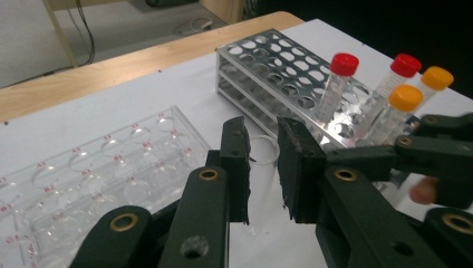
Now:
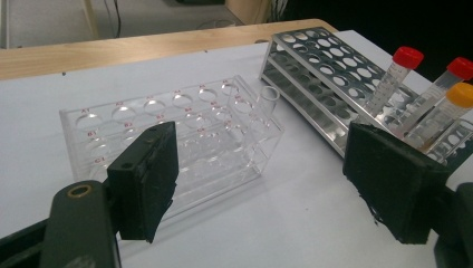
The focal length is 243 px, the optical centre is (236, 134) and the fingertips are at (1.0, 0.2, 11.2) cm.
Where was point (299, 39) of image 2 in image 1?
[246, 48]
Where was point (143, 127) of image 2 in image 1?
[66, 188]
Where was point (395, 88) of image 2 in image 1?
[342, 93]
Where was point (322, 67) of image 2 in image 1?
[271, 77]
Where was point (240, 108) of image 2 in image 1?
[175, 145]
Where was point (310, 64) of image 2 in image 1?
[257, 76]
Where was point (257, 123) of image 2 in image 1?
[193, 157]
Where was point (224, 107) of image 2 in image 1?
[158, 146]
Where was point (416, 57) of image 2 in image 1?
[352, 64]
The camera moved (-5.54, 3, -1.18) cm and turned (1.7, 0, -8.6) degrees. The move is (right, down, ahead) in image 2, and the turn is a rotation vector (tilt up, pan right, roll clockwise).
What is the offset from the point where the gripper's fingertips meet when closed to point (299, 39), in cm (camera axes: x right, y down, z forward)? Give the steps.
Same point in image 1: (246, 48)
Lens distortion: small
Corrected for the turn = (246, 48) rotated by (-1.7, 0, 8.6) degrees = (258, 58)
Disparity in x = 258 - 299 = -41 px
Pixels from centre = 258 - 236 = 22 px
Depth = (focal length * move right - pixels from centre * move ahead) / disparity = (243 * (-5.54) - 22 * (-1.18)) / (-41) = (-1346.22 - (-25.96)) / (-41) = -1320.26 / (-41) = 32.2 cm
Right of the camera = (x - centre x) * depth / focal length = (299 - 236) * 32.2 / 243 = 8.3 cm
Down from the camera = (y - centre y) * depth / focal length = (39 - 134) * 32.2 / 243 = -12.6 cm
Offset = (right, down, depth) - fingertips = (8.3, -12.6, 32.2) - (1.0, 0.2, 11.2) = (7.3, -12.8, 21.0) cm
Between the fingers? no
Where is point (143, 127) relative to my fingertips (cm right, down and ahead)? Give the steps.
Same point in image 1: (66, 188)
Lens distortion: small
Corrected for the turn = (66, 188) rotated by (-1.7, 0, 8.6) degrees = (58, 169)
Disparity in x = 58 - 143 = -85 px
Pixels from centre = 58 - 236 = -178 px
Depth = (focal length * move right - pixels from centre * move ahead) / disparity = (243 * (-5.54) - (-178) * (-1.18)) / (-85) = (-1346.22 - 210.04) / (-85) = -1556.26 / (-85) = 18.3 cm
Right of the camera = (x - centre x) * depth / focal length = (143 - 236) * 18.3 / 243 = -7.0 cm
Down from the camera = (y - centre y) * depth / focal length = (127 - 134) * 18.3 / 243 = -0.5 cm
Offset = (right, down, depth) - fingertips = (-7.0, -0.5, 18.3) - (1.0, 0.2, 11.2) = (-8.0, -0.7, 7.1) cm
Between the fingers? no
